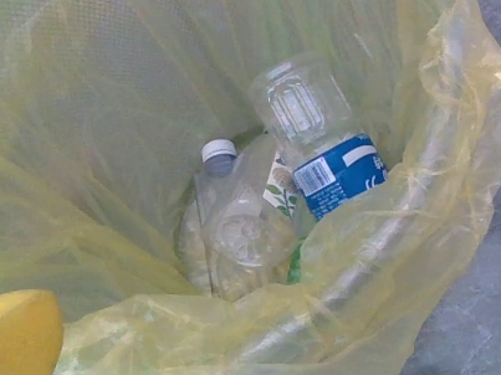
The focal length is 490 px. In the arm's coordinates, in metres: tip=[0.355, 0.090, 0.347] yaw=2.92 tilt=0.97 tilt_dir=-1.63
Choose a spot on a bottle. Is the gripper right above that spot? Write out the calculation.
Bottle: at (300, 103)
Going straight down, the gripper lands at: (349, 342)
Error right in the image ≈ -0.046 m
Error up in the image ≈ 0.168 m
Image right, in the arm's axes = (cos(yaw), sin(yaw)) = (cos(2.92), sin(2.92)) = (-0.976, 0.220)
Image up, in the arm's axes = (-sin(yaw), cos(yaw)) = (-0.220, -0.976)
Move = error right · image right + error up · image up = -0.046 · (-0.976, 0.220) + 0.168 · (-0.220, -0.976) = (0.008, -0.174) m
Target = tip + move = (0.355, 0.090) + (0.008, -0.174) = (0.363, -0.084) m
Length of the move = √(0.008² + (-0.174)²) = 0.174 m
Lined up (within 0.02 m)? 0.174 ≥ 0.02, so no
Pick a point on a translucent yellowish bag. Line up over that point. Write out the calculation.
Translucent yellowish bag: at (95, 42)
Going straight down, the gripper lands at: (349, 342)
Error right in the image ≈ -0.169 m
Error up in the image ≈ 0.192 m
Image right, in the arm's axes = (cos(yaw), sin(yaw)) = (cos(2.92), sin(2.92)) = (-0.976, 0.220)
Image up, in the arm's axes = (-sin(yaw), cos(yaw)) = (-0.220, -0.976)
Move = error right · image right + error up · image up = -0.169 · (-0.976, 0.220) + 0.192 · (-0.220, -0.976) = (0.123, -0.225) m
Target = tip + move = (0.355, 0.090) + (0.123, -0.225) = (0.478, -0.135) m
Length of the move = √(0.123² + (-0.225)²) = 0.256 m
Lined up before the move (within 0.02 m)? 0.256 ≥ 0.02, so no
